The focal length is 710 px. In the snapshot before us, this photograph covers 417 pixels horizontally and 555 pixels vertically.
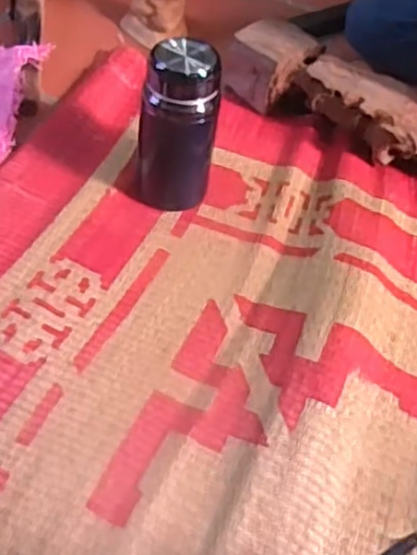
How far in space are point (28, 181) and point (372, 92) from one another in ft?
1.64

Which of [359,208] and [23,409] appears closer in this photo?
[23,409]

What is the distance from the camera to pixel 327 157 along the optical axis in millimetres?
1005

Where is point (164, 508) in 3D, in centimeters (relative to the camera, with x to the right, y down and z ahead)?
(-4.2, 21.7, 68.4)

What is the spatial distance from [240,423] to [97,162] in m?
0.43

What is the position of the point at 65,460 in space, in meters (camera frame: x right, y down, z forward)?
(-0.141, 0.179, 0.705)

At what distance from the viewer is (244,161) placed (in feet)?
3.32

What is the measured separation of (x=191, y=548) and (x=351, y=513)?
0.519 feet

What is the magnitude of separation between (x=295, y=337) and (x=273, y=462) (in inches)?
5.78

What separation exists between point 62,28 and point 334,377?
0.78m

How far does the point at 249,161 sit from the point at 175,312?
0.962 feet

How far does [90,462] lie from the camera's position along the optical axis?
706 mm

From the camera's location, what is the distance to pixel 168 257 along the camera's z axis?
0.88 meters

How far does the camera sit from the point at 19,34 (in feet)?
3.60

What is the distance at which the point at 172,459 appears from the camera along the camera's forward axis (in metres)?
0.71

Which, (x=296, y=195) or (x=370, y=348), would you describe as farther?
(x=296, y=195)

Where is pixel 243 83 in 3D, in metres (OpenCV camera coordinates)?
(0.053, -0.300, 1.070)

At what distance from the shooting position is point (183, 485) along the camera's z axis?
69.7cm

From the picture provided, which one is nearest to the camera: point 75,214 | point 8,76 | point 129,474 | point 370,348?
point 129,474

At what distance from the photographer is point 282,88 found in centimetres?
103.6

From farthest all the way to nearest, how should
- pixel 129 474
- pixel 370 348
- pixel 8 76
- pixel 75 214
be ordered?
pixel 8 76, pixel 75 214, pixel 370 348, pixel 129 474

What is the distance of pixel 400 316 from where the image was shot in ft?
2.76

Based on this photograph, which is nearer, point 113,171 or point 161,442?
point 161,442
